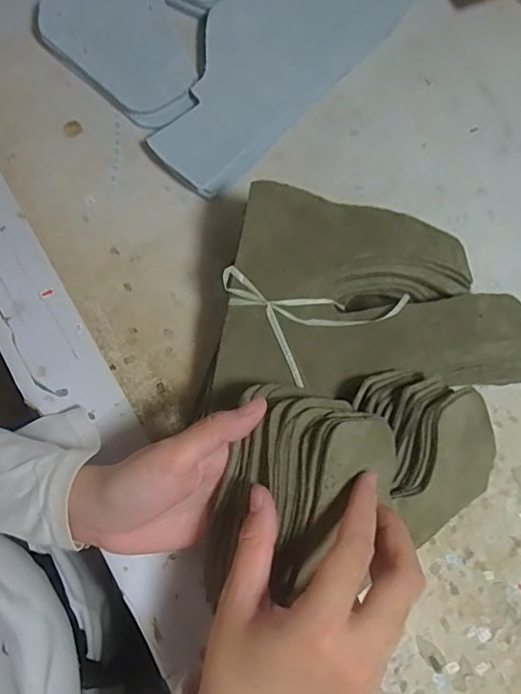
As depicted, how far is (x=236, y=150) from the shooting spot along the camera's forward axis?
15.59 inches

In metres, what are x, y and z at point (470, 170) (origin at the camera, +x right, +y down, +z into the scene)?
(0.146, -0.123, 0.435)

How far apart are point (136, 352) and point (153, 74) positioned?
0.659 ft

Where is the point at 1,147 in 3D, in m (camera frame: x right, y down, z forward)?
(-0.189, -0.142, 0.390)

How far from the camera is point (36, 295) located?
0.36 metres

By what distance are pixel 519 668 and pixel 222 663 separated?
0.664 feet

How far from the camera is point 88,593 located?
36.6 centimetres

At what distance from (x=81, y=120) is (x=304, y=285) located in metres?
0.22

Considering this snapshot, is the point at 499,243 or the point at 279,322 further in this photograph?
the point at 499,243

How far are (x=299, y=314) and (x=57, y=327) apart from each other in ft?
0.52

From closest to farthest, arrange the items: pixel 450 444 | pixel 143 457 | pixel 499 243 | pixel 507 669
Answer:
pixel 143 457, pixel 450 444, pixel 507 669, pixel 499 243

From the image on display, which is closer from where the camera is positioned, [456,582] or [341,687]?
[341,687]

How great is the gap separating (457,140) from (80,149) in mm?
275

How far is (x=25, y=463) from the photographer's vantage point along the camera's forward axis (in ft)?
0.93

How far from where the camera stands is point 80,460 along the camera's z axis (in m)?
0.29

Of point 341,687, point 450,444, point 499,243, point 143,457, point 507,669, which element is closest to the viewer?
point 341,687

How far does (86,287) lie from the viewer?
0.37m

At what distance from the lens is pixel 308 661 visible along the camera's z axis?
0.698ft

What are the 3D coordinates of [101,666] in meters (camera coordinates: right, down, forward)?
(-0.114, 0.229, 0.350)

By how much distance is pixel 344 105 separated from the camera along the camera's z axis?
43.7 centimetres

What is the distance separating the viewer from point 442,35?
470 millimetres

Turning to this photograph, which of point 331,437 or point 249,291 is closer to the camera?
point 331,437

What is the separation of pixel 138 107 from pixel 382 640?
0.37 metres
